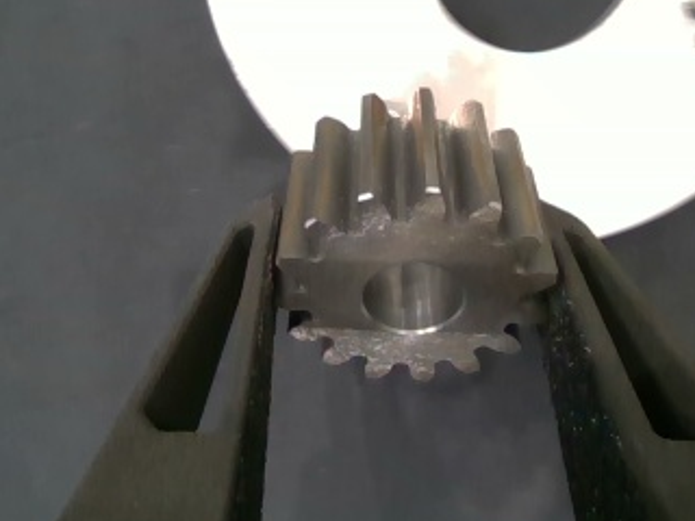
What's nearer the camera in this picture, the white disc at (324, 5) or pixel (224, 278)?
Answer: pixel (224, 278)
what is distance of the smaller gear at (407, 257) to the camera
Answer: 10.1 cm
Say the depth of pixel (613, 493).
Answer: 8.1 cm
